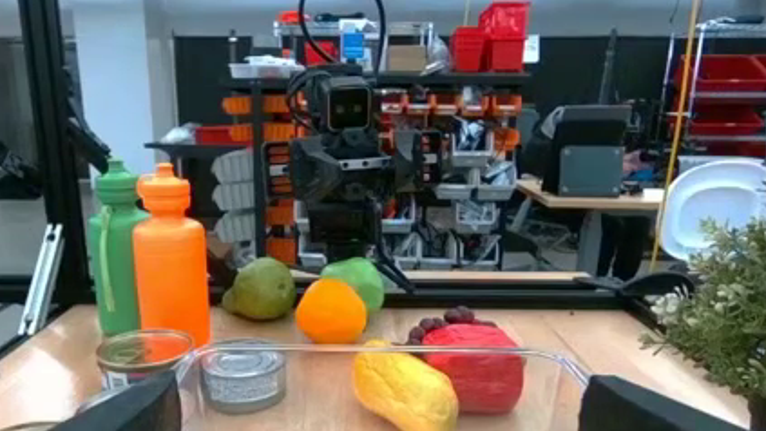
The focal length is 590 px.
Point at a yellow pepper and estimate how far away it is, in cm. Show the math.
Location: (404, 392)
Edge pixels: (388, 419), (425, 364)
Apparent size = √((425 - 388)² + (419 - 364)²) = 66 px
True size ≈ 5.2 cm
Depth = focal length × true size / apparent size = 590 × 5.2 / 66 = 46.5 cm
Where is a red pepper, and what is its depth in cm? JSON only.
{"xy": [486, 375], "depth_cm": 47.5}
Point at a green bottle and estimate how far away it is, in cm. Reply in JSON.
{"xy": [111, 223], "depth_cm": 62.0}
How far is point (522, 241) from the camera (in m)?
2.645
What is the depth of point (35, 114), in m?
0.698
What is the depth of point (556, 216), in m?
2.474
